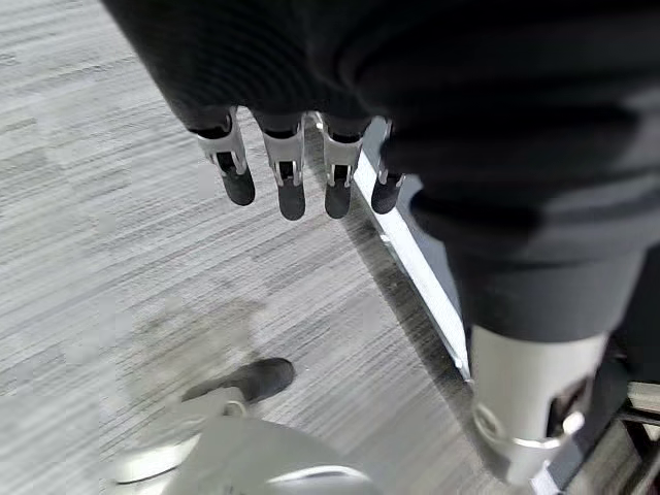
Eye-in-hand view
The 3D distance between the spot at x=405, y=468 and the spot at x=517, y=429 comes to 617mm.
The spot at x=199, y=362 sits 523mm from the camera.
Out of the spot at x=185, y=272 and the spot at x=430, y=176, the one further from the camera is the spot at x=185, y=272.
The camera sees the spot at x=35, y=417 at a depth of 449mm.
